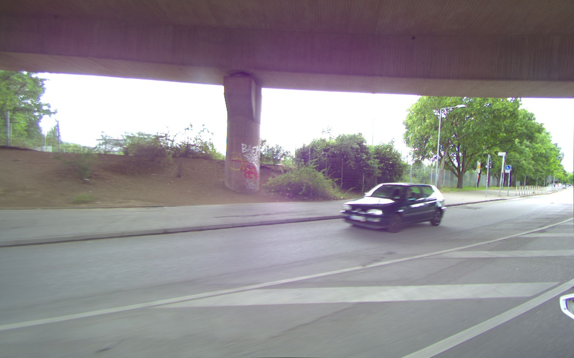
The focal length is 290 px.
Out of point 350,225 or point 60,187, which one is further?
point 60,187

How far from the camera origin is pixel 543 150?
207 feet

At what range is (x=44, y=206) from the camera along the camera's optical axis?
10.1 m

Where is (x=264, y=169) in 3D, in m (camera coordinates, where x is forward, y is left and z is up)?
(20.65, 1.74, 0.79)

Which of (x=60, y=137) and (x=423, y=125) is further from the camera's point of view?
(x=423, y=125)

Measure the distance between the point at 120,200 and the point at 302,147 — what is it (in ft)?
46.2

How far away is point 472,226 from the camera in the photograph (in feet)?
31.4

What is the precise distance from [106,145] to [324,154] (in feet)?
49.6

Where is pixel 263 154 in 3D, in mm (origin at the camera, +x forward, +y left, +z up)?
(22442, 1984, 1955)

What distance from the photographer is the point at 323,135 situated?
936 inches

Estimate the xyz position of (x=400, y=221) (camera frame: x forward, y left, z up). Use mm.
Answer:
(8792, -3318, -1163)

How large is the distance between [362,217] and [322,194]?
7.91m

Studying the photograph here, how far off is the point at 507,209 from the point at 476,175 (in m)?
36.9

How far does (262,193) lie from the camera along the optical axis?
645 inches

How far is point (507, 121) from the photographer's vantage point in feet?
106

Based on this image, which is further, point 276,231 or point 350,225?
point 350,225

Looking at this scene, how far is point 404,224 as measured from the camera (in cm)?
900

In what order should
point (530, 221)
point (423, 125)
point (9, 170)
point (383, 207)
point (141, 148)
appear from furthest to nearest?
point (423, 125) → point (141, 148) → point (9, 170) → point (530, 221) → point (383, 207)

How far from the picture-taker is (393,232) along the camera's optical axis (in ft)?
27.1

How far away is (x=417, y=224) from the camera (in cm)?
977

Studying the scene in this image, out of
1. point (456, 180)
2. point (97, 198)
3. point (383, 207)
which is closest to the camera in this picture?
point (383, 207)

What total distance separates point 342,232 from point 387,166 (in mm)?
17485

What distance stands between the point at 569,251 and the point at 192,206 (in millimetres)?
11222
